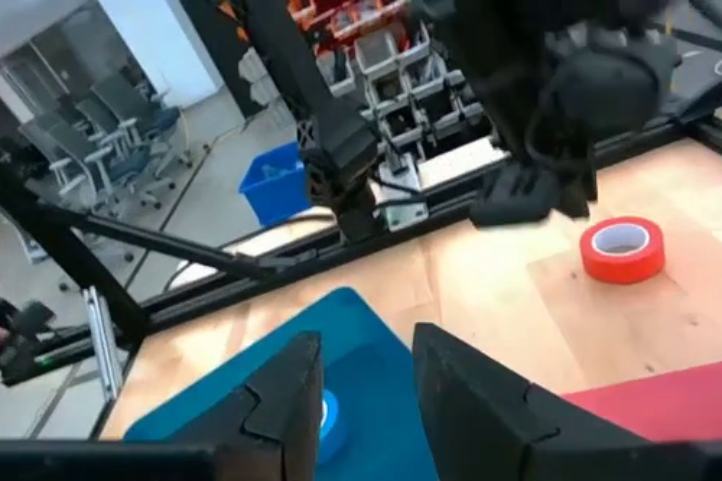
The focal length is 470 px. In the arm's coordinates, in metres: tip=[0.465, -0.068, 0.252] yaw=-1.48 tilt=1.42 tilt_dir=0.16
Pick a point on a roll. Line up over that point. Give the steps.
Roll: at (621, 250)
Where the gripper would land: below the image
Gap right in the image ≈ 0.167 m
Gap up in the image ≈ 0.256 m
Image right, in the arm's axes = (cos(yaw), sin(yaw)) = (cos(-1.48), sin(-1.48)) = (0.091, -0.996)
Image up, in the arm's axes = (-sin(yaw), cos(yaw)) = (0.996, 0.091)
Move = gap right · image right + gap up · image up = 0.167 · (0.091, -0.996) + 0.256 · (0.996, 0.091) = (0.270, -0.143) m
Target = tip + move = (0.465, -0.068) + (0.270, -0.143) = (0.735, -0.211) m
Length of the move = √(0.270² + (-0.143)²) = 0.306 m
Lined up before the move (within 0.02 m)? 0.306 ≥ 0.02, so no
